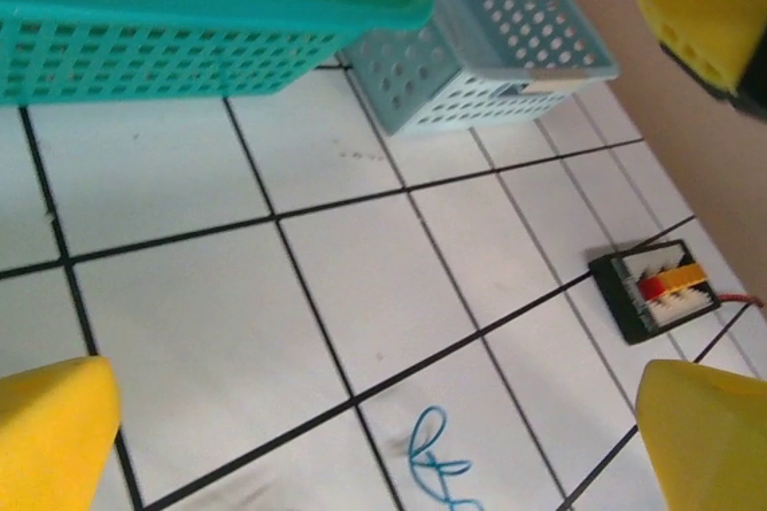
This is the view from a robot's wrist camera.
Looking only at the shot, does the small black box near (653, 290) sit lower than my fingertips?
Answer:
no
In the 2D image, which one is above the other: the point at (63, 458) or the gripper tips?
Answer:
the gripper tips
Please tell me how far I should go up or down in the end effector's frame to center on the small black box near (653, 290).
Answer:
down: 17.6 cm
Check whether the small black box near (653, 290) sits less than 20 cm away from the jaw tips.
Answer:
no
